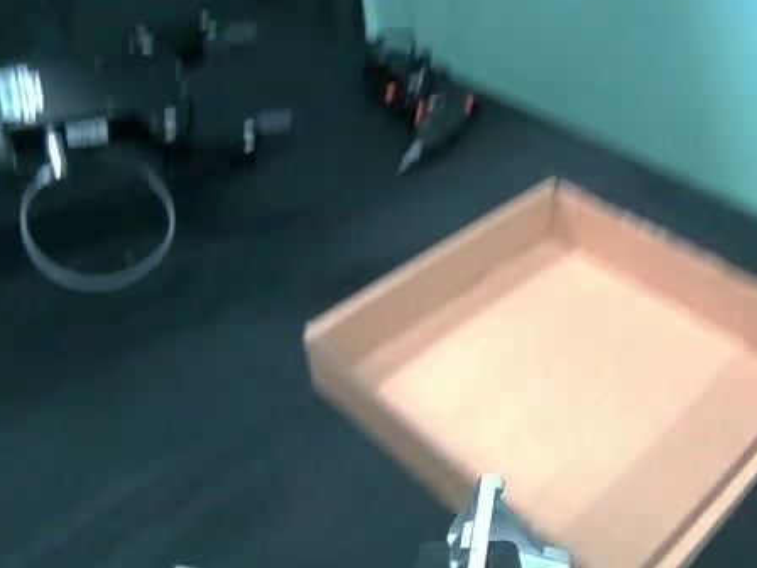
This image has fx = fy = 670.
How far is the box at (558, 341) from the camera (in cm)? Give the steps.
Actual size ≈ 20.3 cm
Edge pixels: (440, 245), (744, 493)
Apparent size = √((744 - 440)² + (493 - 245)²) = 392 px
Depth = focal length × actual size / apparent size = 670 × 20.3 / 392 = 34.7 cm
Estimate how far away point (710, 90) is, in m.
0.740
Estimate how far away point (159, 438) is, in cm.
34.2
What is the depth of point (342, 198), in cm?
49.5
